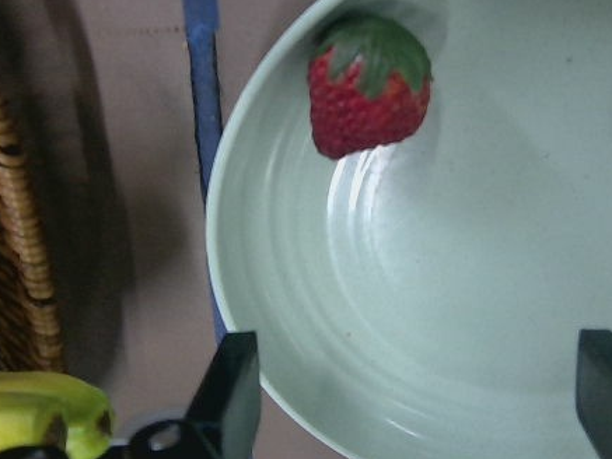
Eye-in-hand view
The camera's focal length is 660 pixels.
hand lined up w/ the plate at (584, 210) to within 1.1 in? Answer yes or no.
no
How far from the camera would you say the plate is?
7.5 in
